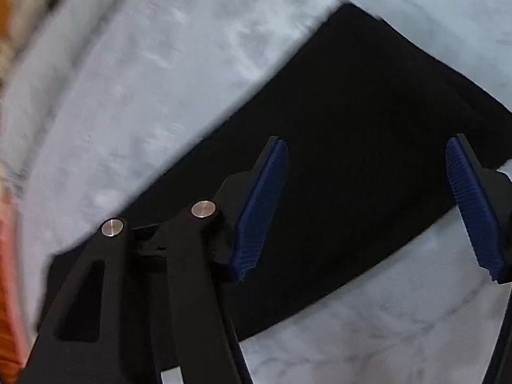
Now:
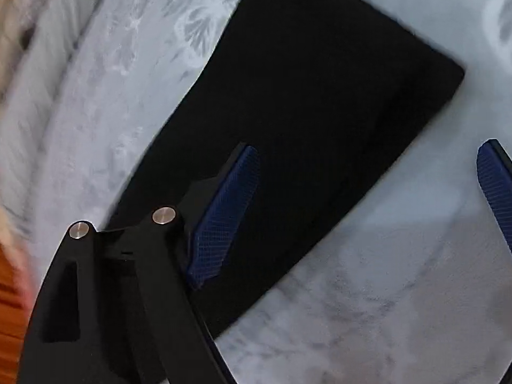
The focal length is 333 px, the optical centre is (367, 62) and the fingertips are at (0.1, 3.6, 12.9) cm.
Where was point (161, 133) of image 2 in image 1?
[206, 140]
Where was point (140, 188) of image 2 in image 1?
[176, 186]
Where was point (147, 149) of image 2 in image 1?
[187, 150]
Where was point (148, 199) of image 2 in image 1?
[184, 198]
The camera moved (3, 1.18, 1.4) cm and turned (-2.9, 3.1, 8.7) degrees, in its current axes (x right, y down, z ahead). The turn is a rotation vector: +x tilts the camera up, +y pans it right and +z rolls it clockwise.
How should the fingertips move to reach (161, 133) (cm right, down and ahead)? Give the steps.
In image 1: (206, 140)
Lens distortion: too large to triangulate
Depth ~ 21.6 cm
Right of the camera ~ -15.9 cm
Down from the camera ~ 5.5 cm
Offset = (right, down, depth) - fingertips = (-15.9, 5.5, 21.6) - (0.1, 3.6, 12.9) = (-16.0, 1.9, 8.7) cm
Between the fingers? no
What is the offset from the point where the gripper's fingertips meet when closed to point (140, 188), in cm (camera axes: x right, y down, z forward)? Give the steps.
In image 1: (176, 186)
Lens distortion: too large to triangulate
Depth ~ 20.5 cm
Right of the camera ~ -18.1 cm
Down from the camera ~ 10.1 cm
Offset = (right, down, depth) - fingertips = (-18.1, 10.1, 20.5) - (0.1, 3.6, 12.9) = (-18.2, 6.5, 7.6) cm
Between the fingers? no
